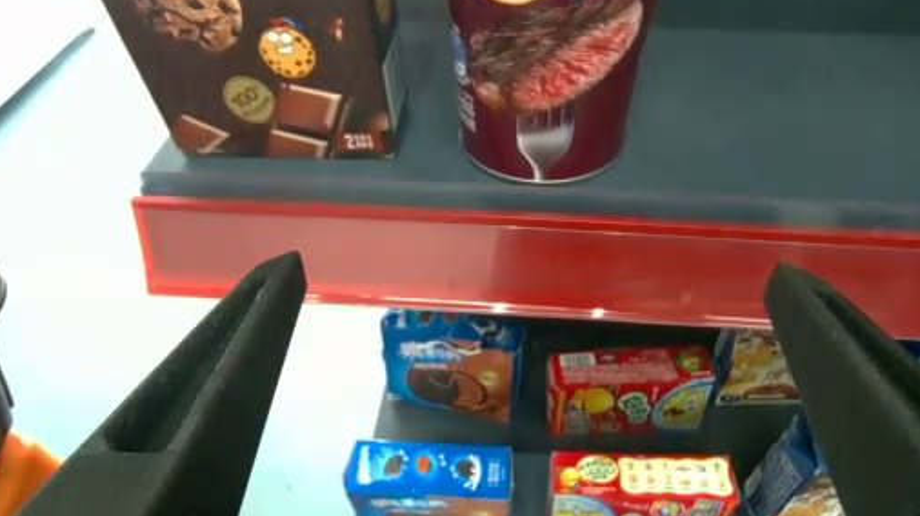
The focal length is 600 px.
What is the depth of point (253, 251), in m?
0.231
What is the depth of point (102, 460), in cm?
7.8
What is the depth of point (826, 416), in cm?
10.2
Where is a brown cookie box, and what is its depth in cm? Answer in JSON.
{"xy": [246, 104], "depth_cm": 21.5}
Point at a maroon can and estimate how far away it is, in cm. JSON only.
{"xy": [546, 31], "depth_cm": 17.9}
